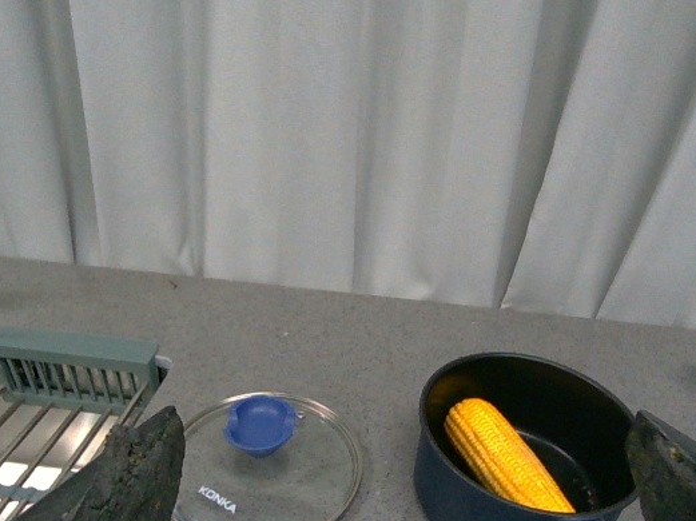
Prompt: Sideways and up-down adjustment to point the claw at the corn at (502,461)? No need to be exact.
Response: 11 cm right, 23 cm down.

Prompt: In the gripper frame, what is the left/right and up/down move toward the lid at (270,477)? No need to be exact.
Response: 8 cm left, 27 cm down.

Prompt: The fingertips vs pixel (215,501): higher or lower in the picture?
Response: Higher.

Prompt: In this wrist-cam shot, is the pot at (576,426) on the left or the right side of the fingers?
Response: Right.

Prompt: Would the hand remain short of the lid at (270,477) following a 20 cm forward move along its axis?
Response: Yep.

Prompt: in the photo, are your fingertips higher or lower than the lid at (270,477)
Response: Higher.

